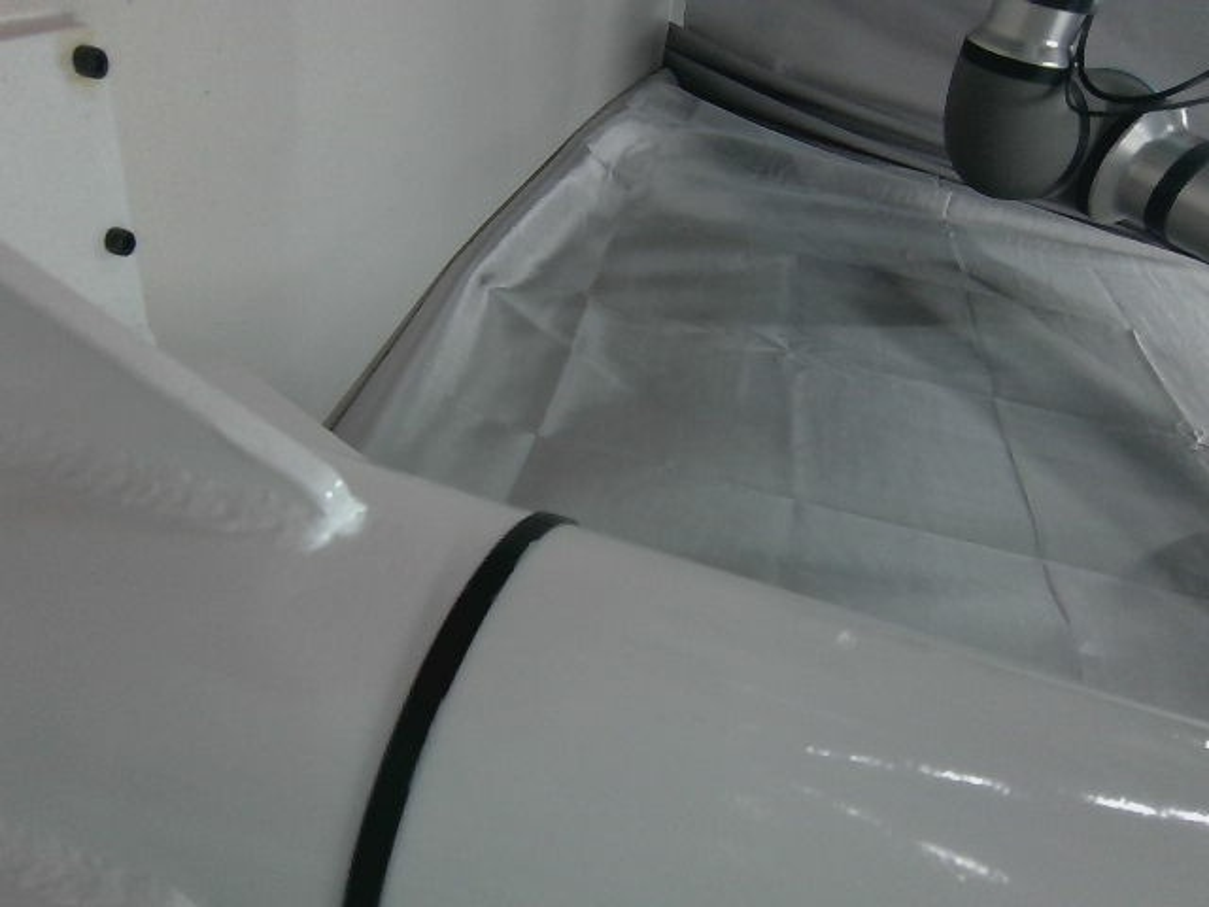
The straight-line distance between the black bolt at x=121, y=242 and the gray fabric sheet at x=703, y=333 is 51 cm.
